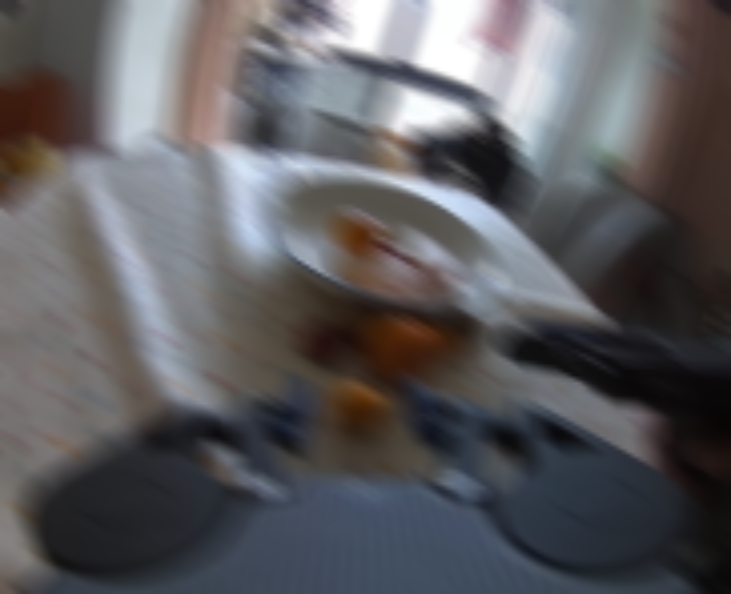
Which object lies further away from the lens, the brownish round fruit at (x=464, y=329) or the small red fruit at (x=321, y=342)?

brownish round fruit

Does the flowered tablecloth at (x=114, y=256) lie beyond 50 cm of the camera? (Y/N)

N

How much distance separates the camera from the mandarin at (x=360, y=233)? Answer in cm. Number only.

26.3

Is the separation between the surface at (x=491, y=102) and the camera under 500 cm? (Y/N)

Y

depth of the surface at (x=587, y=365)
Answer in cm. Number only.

12.7

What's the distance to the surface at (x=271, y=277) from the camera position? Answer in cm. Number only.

24.3

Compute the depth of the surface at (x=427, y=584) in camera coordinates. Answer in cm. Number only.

3.6

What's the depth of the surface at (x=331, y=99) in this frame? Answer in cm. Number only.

246.1

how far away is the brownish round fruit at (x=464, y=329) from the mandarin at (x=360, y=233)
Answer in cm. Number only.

10.8

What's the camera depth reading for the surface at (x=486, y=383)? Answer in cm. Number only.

22.0

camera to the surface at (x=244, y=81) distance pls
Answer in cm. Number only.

123.0

